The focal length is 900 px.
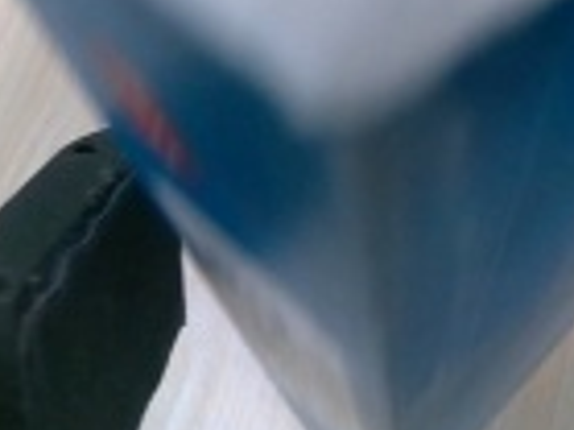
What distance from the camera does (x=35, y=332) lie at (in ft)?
0.24

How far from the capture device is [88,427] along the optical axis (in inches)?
3.33

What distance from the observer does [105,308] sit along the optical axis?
0.282 feet

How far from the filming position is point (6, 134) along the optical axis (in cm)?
30.8

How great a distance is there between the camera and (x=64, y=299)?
0.08 meters
